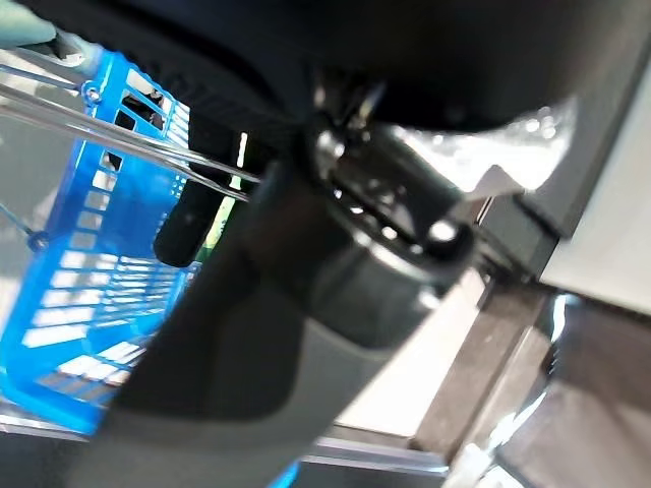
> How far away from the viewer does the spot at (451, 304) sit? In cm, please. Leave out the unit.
88.0
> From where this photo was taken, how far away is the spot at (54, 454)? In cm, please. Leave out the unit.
39.3
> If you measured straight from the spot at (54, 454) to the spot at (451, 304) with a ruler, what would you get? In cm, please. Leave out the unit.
87.0
